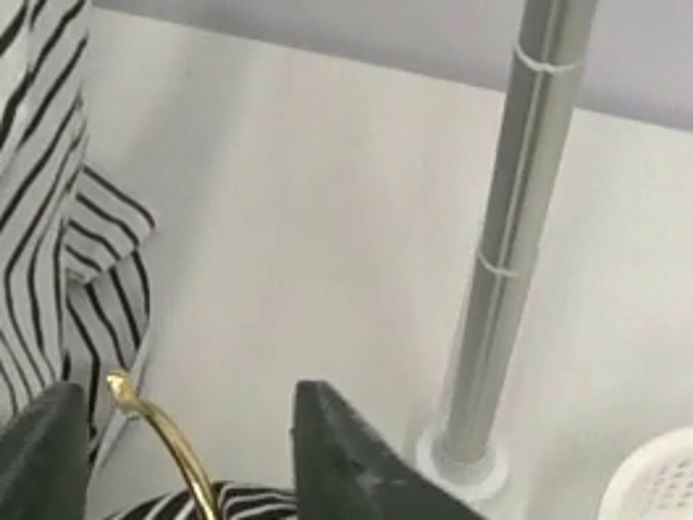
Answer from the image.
[request] Could you estimate how far the spot at pixel (261, 295) is from the camera, in centimeters?
[reply] approximately 69.2 centimetres
[request] Roughly how far is the spot at pixel (261, 295) from the spot at pixel (269, 316) in the actual scene, in centimeters?
[reply] approximately 1.6 centimetres
[request] How far back from the lens is the spot at pixel (389, 27), in centimeters?
[reply] approximately 77.6 centimetres
[request] What depth does the camera see the spot at pixel (584, 347) at, in centimeters?
[reply] approximately 68.8 centimetres
[request] I'm wondering how far the spot at pixel (686, 271) is from the spot at pixel (216, 103). [centimeters]
[reply] approximately 35.2 centimetres
